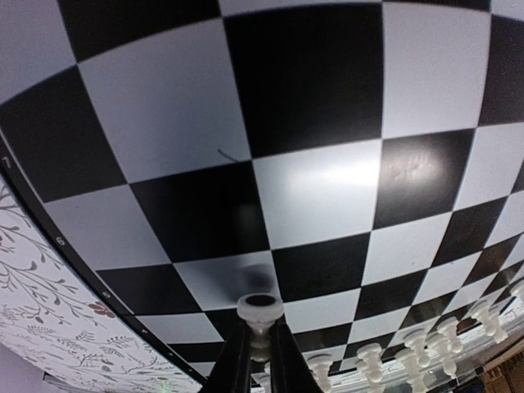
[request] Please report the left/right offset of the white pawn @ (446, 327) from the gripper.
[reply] 12.3 centimetres right
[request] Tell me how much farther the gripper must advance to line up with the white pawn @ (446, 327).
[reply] 2.7 centimetres
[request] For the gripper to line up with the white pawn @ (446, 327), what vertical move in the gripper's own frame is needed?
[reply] 5.4 centimetres down
